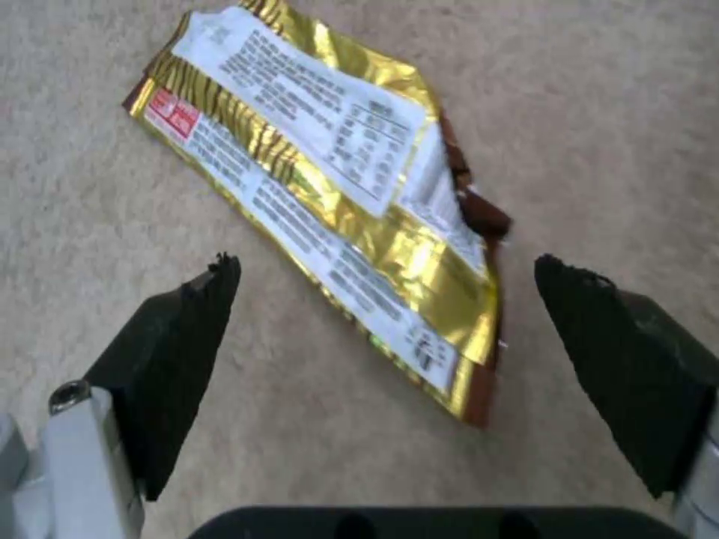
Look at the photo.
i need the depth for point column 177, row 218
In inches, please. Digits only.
6.4
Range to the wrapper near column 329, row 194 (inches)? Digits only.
5.4
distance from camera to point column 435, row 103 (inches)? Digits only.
5.4
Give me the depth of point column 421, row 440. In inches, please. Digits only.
4.8
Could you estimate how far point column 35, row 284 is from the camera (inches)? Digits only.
6.7
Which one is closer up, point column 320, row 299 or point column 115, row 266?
point column 320, row 299
